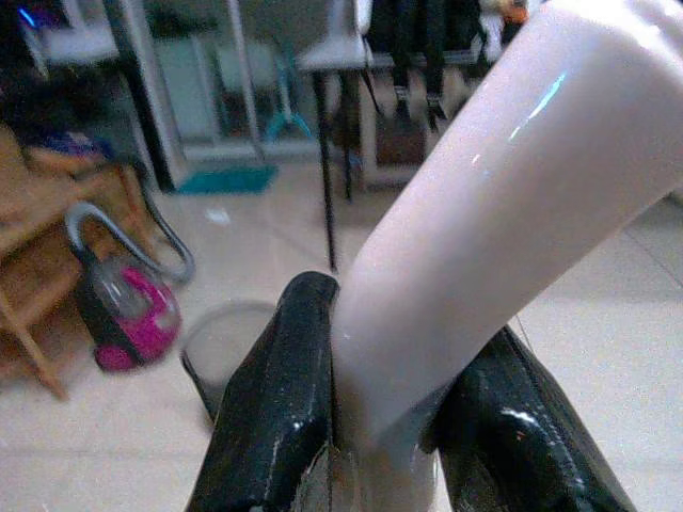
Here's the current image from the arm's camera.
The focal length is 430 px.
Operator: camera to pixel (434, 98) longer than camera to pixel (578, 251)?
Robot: yes
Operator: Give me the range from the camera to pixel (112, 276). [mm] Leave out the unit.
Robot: 1065
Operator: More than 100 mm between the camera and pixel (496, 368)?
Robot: no
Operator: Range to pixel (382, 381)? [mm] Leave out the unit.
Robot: 64
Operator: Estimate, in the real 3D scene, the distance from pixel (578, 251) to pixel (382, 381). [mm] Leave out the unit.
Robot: 33
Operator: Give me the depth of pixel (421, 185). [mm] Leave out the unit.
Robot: 61
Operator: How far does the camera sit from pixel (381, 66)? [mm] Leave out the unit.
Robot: 1038
